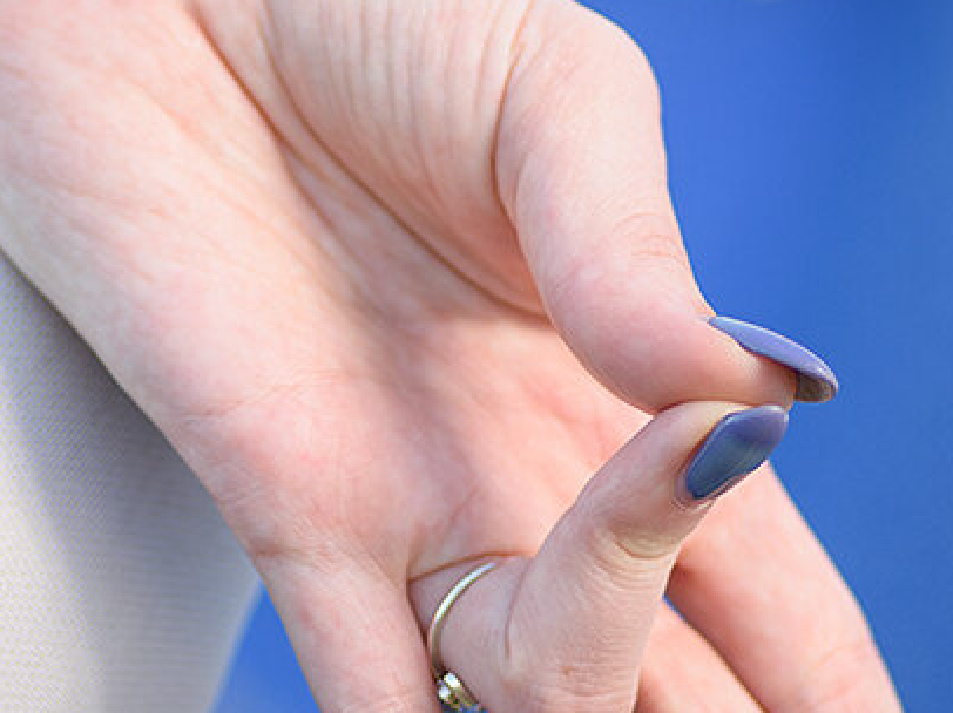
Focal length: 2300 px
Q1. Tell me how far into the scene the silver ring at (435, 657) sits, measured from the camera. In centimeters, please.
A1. I'd say 25.1 centimeters.

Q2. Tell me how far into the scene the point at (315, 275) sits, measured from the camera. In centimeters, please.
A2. I'd say 27.1 centimeters.

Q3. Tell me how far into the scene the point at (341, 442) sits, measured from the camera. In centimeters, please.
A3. I'd say 25.7 centimeters.

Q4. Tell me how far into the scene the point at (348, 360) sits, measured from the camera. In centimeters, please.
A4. I'd say 26.5 centimeters.

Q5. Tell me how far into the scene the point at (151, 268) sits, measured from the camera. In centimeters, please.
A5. I'd say 26.3 centimeters.

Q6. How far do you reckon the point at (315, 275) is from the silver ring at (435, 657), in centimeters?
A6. Approximately 4.9 centimeters.

